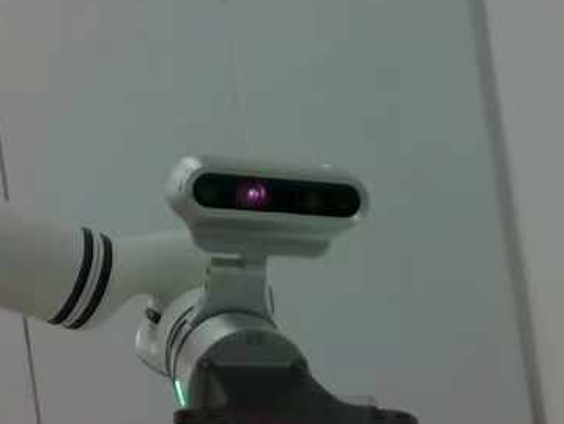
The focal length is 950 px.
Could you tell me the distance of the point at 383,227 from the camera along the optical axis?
1.490 meters

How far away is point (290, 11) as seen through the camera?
59.30 inches

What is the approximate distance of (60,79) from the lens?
4.859 feet

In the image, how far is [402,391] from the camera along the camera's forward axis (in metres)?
1.481

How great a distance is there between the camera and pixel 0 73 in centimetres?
147.8

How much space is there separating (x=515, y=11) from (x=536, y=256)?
1.134ft

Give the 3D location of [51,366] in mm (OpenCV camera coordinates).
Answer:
(-346, 232, 1445)

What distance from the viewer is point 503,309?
1.490m

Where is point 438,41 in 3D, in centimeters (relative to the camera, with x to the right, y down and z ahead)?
(24.8, -26.9, 150.4)

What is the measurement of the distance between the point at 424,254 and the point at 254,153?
0.310 meters

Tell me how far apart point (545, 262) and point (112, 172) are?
2.159 ft

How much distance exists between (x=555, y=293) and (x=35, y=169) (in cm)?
78.7

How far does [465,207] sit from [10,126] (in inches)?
28.01

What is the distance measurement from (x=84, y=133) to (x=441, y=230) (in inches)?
22.60

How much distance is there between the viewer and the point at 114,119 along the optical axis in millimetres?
1479

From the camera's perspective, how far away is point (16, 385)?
1.438 metres

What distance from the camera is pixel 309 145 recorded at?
4.889 ft

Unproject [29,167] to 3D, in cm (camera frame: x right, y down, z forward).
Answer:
(-38.3, -6.7, 146.5)
